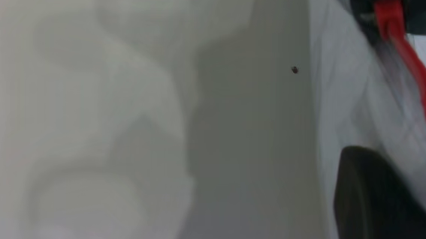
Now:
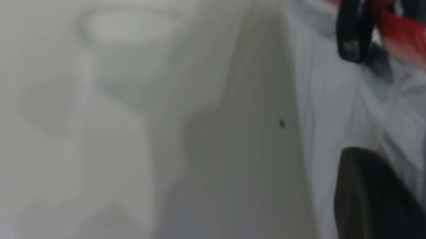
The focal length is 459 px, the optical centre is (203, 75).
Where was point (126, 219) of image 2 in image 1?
[124, 186]
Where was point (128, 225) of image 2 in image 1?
[126, 193]
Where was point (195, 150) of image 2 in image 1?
[197, 105]
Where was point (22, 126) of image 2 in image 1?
[3, 91]
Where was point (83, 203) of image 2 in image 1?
[75, 171]
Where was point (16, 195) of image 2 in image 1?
[1, 168]
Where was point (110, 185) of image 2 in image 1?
[105, 150]
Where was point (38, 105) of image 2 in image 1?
[19, 65]
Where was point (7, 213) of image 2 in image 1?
out of view
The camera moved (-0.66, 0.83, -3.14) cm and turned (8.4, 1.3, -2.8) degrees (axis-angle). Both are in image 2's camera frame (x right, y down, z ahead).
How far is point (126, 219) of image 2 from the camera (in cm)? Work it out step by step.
Same point in image 1: (124, 186)
Lens distortion: small
Without the rotation = (124, 186) rotated by (-8.4, -1.3, 2.8) degrees = (102, 256)
Disparity in y = 256 - 219 = 37 px
Pixels from centre = 256 - 75 = 181 px
Depth = (focal length × move down - pixels from centre × move ahead) / disparity = (459 × 0.83 - 181 × (-3.14)) / 37 = (380.97 - (-568.34)) / 37 = 949.31 / 37 = 25.7 cm
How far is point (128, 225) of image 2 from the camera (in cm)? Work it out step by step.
Same point in image 1: (126, 193)
Lens distortion: small
Without the rotation = (126, 193) rotated by (-8.4, -1.3, 2.8) degrees = (103, 264)
Disparity in y = 264 - 225 = 39 px
Pixels from centre = 264 - 75 = 189 px
Depth = (focal length × move down - pixels from centre × move ahead) / disparity = (459 × 0.83 - 189 × (-3.14)) / 39 = (380.97 - (-593.46)) / 39 = 974.43 / 39 = 25.0 cm
